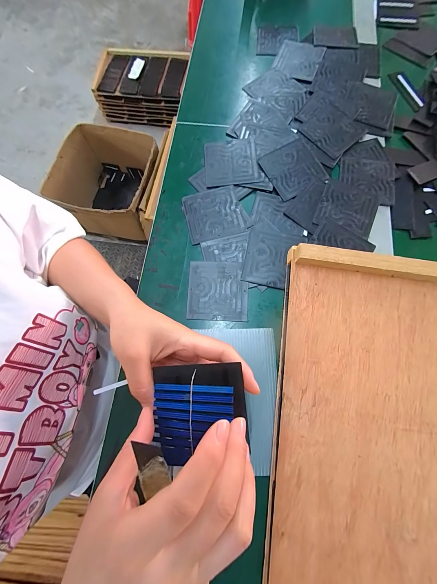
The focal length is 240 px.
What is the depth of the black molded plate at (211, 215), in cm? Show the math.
Endpoints: (188, 231), (248, 215)
Actual size: about 9.1 cm
Size in pixels = sqrt((248 - 188)^2 + (231 - 215)^2) = 62 px
Depth = focal length * actual size / size in pixels = 240 * 9.1 / 62 = 35.2 cm
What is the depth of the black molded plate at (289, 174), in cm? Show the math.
Endpoints: (270, 181), (316, 157)
Actual size: about 7.7 cm
Size in pixels = sqrt((316 - 270)^2 + (181 - 157)^2) = 52 px
Depth = focal length * actual size / size in pixels = 240 * 7.7 / 52 = 35.5 cm
